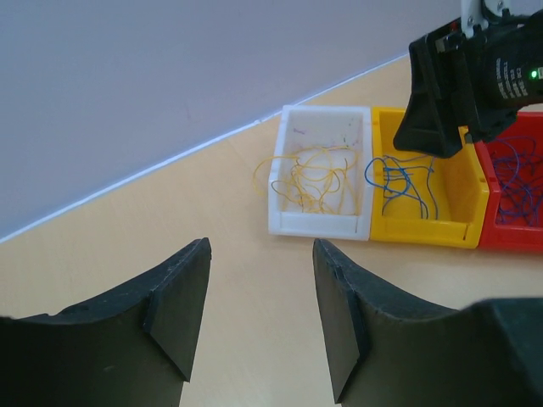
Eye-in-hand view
The spot at pixel (342, 37) is how far from the camera in cm? Tell me briefly. Somewhere near 55.3cm.
For this photo, is the spot at pixel (98, 320) or the spot at pixel (18, 22) closer to the camera? Answer in a sentence. The spot at pixel (98, 320) is nearer the lens.
Check whether the spot at pixel (40, 251) lies at a greater depth than the spot at pixel (417, 13). Write 1 for yes and 0 for no. 0
How much distance separates the camera from the spot at pixel (474, 245) in cm? Answer in a sentence. It's about 37.8cm away.
